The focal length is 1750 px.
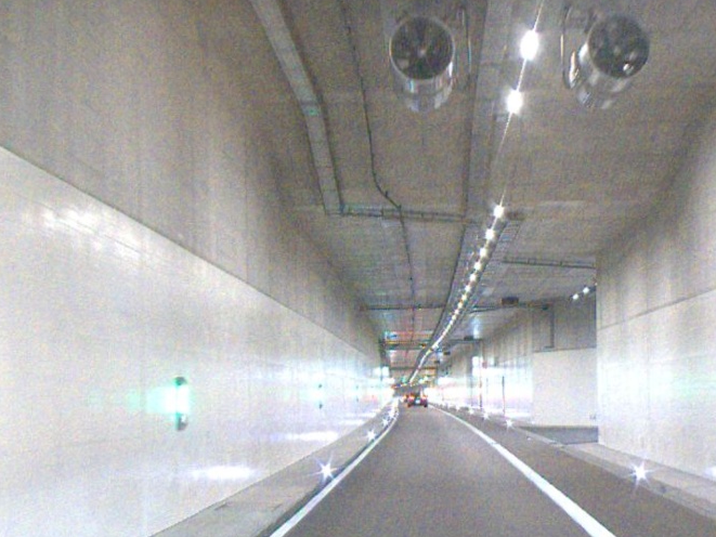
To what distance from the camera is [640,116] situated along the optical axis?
97.2ft

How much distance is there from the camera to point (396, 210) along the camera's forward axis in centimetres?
3607

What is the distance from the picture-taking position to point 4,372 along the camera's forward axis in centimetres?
1195

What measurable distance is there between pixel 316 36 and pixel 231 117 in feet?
9.30

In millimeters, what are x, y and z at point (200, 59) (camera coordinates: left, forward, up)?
(1985, 22701, 2527)

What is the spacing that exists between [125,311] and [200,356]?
513 cm

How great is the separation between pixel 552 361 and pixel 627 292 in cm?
3353

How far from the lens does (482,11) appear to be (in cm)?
2198

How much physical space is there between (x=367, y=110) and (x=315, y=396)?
14819 millimetres

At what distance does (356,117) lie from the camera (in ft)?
96.7

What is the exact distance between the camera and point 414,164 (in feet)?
105

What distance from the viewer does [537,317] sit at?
7622 cm

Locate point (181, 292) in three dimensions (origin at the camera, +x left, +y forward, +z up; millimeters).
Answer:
(2005, 20108, -269)

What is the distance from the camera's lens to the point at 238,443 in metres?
25.4

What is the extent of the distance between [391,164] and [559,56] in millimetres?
7244

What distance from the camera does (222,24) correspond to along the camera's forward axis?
22.7 metres

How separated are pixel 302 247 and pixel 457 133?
10068 mm

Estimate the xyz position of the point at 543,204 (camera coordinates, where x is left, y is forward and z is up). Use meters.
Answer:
(-3.77, 35.65, 1.25)
